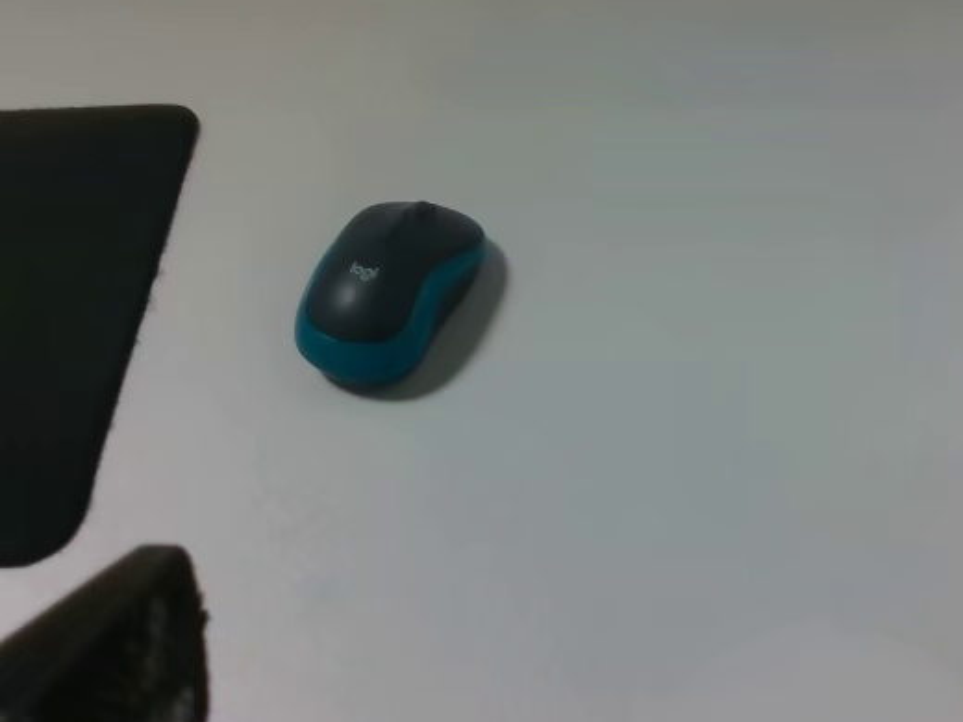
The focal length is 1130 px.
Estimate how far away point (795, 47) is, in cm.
61.3
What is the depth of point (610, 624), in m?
0.40
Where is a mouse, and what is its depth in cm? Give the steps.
Position in the image: (391, 297)
Endpoints: (327, 249), (440, 326)
Span in the image = sqrt((440 - 327)^2 + (326 - 249)^2) = 137 px
True span ≈ 5.6 cm
Distance = focal length * true span / span in the image = 1130 * 5.6 / 137 = 46.2 cm
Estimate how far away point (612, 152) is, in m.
0.56
